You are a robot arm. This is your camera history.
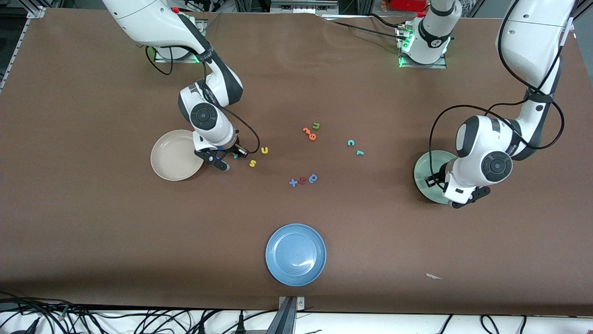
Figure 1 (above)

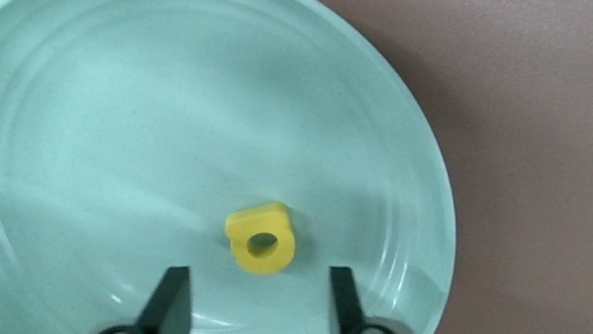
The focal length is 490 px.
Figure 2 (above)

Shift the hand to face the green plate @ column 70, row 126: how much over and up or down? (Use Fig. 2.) 74 mm to the left and 52 mm up
